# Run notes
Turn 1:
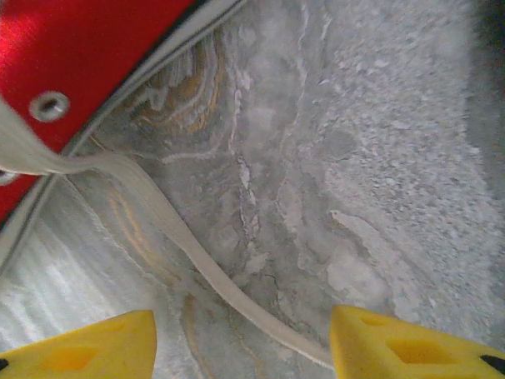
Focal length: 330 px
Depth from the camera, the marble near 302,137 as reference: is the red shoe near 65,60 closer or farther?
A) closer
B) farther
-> A
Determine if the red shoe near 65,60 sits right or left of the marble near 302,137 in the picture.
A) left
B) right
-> A
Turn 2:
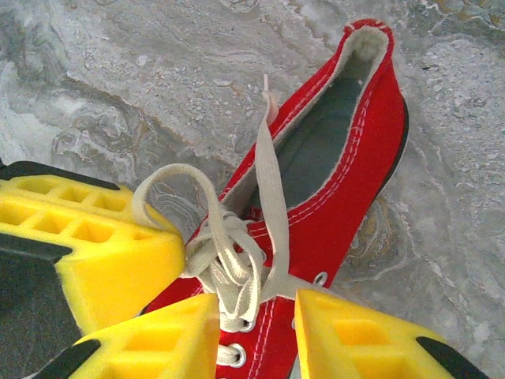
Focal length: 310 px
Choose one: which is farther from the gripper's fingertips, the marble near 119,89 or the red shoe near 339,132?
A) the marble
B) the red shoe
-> A
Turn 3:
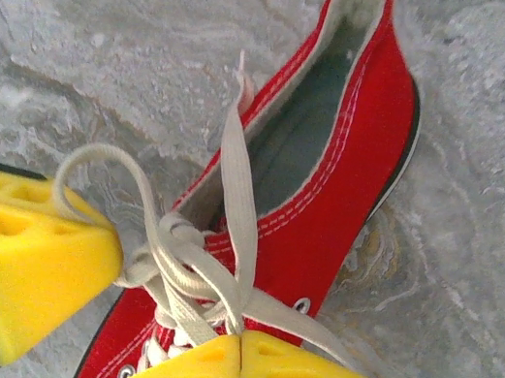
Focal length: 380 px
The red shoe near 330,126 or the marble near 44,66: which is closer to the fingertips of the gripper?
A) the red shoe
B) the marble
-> A
